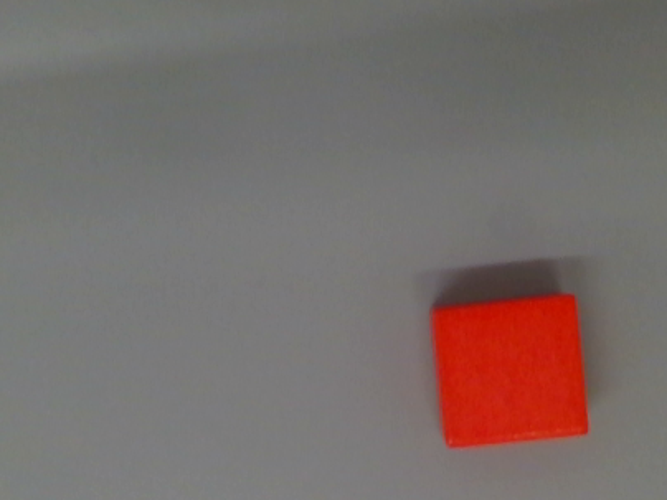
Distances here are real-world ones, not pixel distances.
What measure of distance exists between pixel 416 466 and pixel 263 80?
0.139 meters

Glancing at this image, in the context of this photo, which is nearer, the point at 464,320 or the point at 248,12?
the point at 464,320

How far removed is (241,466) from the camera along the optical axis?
335 mm

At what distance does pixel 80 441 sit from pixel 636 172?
0.676 ft

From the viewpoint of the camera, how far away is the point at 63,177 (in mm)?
342

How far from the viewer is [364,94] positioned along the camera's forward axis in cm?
34.0

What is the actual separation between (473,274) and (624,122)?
71 mm

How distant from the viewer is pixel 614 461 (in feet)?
1.089

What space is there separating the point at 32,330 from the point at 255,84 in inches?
4.38

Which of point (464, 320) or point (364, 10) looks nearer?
point (464, 320)

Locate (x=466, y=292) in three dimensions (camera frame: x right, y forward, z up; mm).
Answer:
(45, 337, -14)

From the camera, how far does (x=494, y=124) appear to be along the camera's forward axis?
339 millimetres

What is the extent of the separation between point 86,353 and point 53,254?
0.115ft

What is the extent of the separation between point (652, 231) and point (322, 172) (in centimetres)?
11.2

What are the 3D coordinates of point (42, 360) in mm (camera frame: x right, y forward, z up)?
(-98, 339, -37)

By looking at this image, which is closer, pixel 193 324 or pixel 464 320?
pixel 464 320

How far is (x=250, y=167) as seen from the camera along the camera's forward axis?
0.341 meters

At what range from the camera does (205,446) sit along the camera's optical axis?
13.24 inches

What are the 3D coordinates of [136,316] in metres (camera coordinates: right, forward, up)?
(-0.066, 0.339, -0.022)

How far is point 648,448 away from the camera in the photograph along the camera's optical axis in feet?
1.090

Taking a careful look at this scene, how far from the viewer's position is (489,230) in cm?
33.7
